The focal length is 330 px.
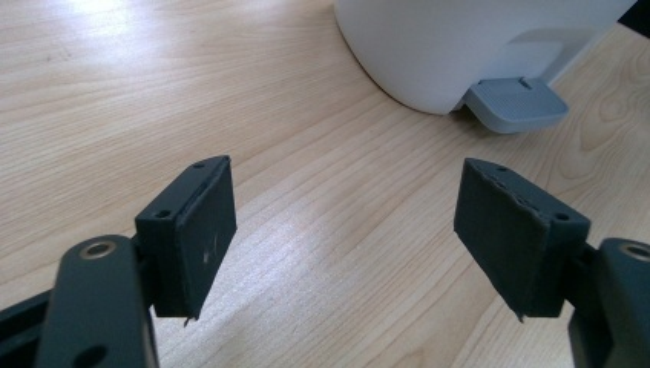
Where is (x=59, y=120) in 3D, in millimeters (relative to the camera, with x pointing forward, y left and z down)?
(180, 145, -35)

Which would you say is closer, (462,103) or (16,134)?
(16,134)

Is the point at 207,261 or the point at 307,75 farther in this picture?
the point at 307,75

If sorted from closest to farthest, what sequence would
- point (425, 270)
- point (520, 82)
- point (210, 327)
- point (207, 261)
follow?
1. point (207, 261)
2. point (210, 327)
3. point (425, 270)
4. point (520, 82)

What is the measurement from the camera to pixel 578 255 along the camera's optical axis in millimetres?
72

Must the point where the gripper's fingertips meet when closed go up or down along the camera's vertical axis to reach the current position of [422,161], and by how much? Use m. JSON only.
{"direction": "up", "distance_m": 0.022}

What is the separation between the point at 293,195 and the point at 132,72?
13.3 cm

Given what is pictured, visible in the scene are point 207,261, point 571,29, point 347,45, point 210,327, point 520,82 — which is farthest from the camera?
point 347,45

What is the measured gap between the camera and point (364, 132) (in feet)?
0.715

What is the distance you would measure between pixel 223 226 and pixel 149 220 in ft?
0.098

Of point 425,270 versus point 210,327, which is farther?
point 425,270

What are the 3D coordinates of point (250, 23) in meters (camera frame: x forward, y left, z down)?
(0.263, 0.059, -0.128)

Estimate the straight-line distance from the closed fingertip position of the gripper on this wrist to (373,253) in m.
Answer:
0.064

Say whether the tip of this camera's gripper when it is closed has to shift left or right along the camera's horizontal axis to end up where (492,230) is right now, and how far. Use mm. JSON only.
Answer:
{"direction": "right", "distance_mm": 36}

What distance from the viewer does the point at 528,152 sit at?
0.238 m

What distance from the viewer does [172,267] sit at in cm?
7.2

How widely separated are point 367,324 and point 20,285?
144 mm

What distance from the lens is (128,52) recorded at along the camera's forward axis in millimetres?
219

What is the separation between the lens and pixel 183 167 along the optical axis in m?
0.178

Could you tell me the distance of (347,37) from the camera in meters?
0.267

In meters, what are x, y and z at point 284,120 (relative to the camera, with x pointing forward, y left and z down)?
(0.211, 0.026, -0.040)

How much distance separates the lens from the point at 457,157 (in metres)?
0.221

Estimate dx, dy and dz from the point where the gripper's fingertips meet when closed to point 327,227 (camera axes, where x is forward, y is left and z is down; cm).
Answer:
(6.0, 0.8, 1.5)

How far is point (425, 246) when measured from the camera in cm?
17.8

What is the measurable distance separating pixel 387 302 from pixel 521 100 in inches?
6.48

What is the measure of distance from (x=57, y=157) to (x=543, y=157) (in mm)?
301

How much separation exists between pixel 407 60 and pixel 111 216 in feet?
0.637
